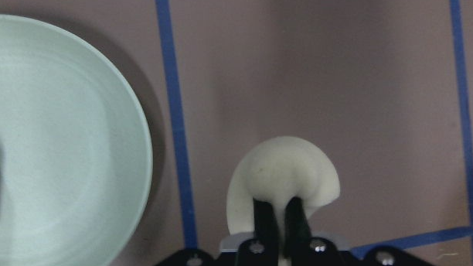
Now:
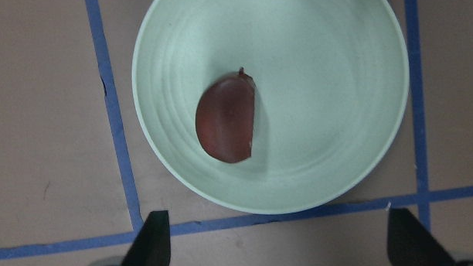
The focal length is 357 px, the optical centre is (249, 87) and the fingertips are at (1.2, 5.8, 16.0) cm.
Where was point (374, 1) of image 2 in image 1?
[116, 80]
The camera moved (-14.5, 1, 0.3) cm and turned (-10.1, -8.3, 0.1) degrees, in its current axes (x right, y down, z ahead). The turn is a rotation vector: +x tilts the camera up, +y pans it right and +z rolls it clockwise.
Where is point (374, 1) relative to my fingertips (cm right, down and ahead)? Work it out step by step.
In image 1: (116, 80)
Lens distortion: small
Without the rotation = (116, 80) rotated by (10.1, 8.3, -0.1) degrees = (170, 18)
Disparity in x = 170 - 374 = -204 px
Pixels from centre = 170 - 249 = -79 px
Depth = (focal length * move right - pixels from centre * move ahead) / disparity = (357 * (-14.5) - (-79) * 0.3) / (-204) = (-5176.5 - (-23.7)) / (-204) = -5152.8 / (-204) = 25.3 cm
Right of the camera = (x - centre x) * depth / focal length = (374 - 249) * 25.3 / 357 = 8.9 cm
Down from the camera = (y - centre y) * depth / focal length = (1 - 87) * 25.3 / 357 = -6.1 cm
From the fingertips = (right, down, depth) - fingertips = (8.9, -6.1, 25.3) - (1.2, 5.8, 16.0) = (7.7, -11.9, 9.3) cm
Between the fingers? no
